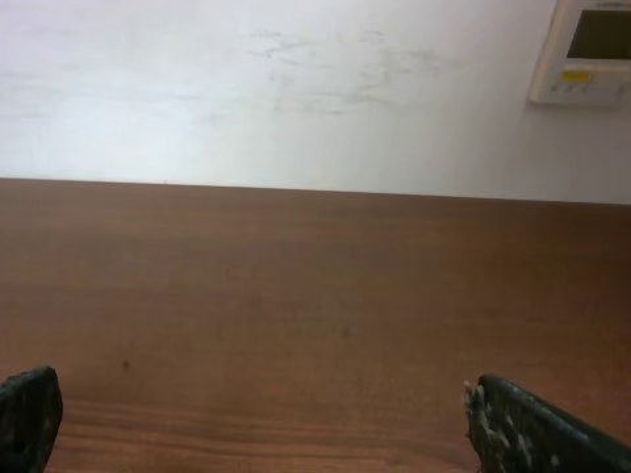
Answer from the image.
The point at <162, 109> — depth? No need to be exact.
Depth: 0.56 m.
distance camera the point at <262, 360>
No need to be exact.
0.33 m from the camera.
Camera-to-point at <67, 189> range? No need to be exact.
Somewhere near 0.56 m.
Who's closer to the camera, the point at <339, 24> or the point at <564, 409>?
That's the point at <564, 409>.
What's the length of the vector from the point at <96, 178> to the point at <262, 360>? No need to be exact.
Estimated: 0.43 m.
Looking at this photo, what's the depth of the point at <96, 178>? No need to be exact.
Somewhere near 0.60 m.
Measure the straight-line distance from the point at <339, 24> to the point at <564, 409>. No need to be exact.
roughly 0.46 m
